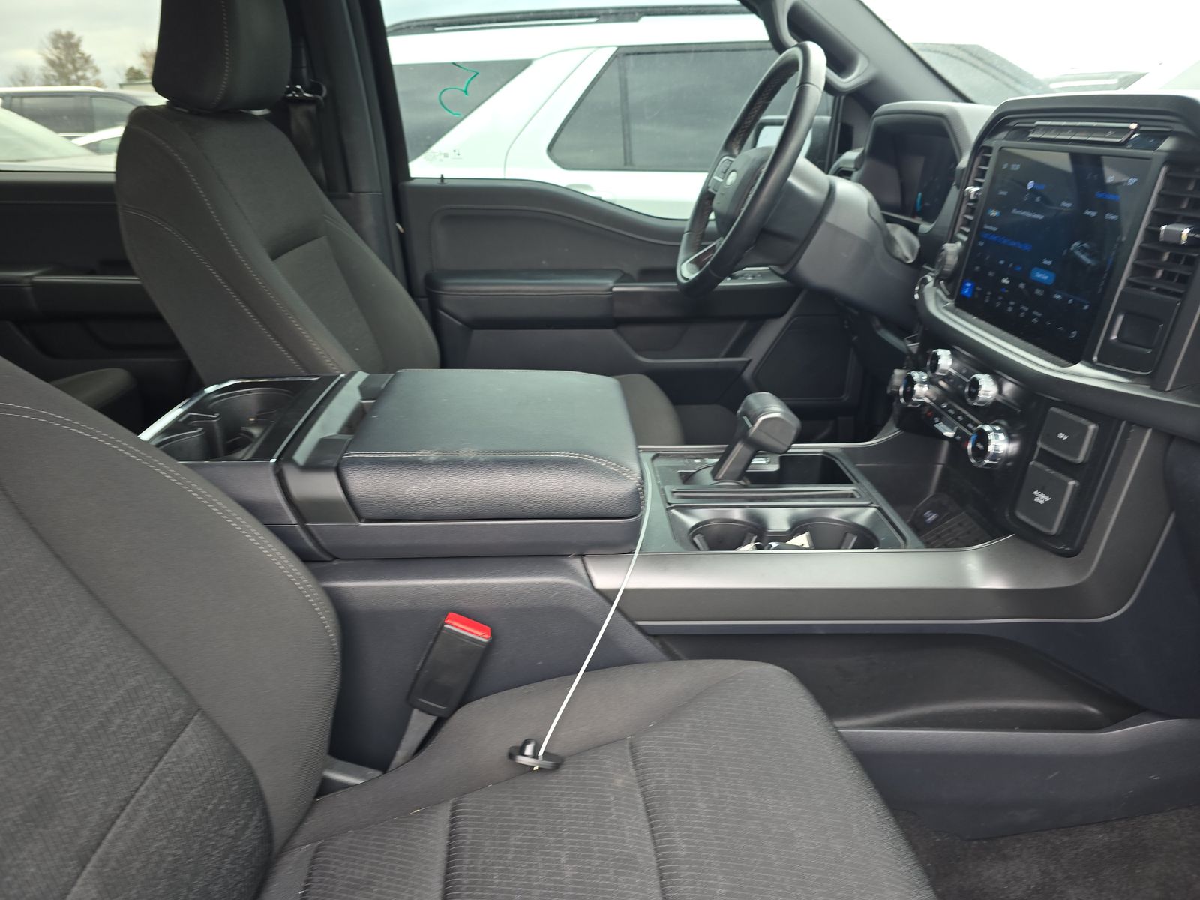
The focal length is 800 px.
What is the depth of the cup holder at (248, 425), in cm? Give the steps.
Opposite edges: (142, 437), (332, 379)
True size ≈ 21.6 cm
Apparent size = sqrt((332 - 142)^2 + (437 - 379)^2) = 199 px
Depth = focal length * true size / apparent size = 800 * 21.6 / 199 = 86.8 cm
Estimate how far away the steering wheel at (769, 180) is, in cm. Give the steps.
Opposite edges: (814, 44), (690, 293)
True size ≈ 41.7 cm
Apparent size = sqrt((814 - 690)^2 + (293 - 44)^2) = 278 px
Depth = focal length * true size / apparent size = 800 * 41.7 / 278 = 120.0 cm
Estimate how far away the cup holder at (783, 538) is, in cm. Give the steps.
Opposite edges: (687, 538), (903, 539)
True size ≈ 23.3 cm
Apparent size = sqrt((903 - 687)^2 + (539 - 538)^2) = 216 px
Depth = focal length * true size / apparent size = 800 * 23.3 / 216 = 86.3 cm
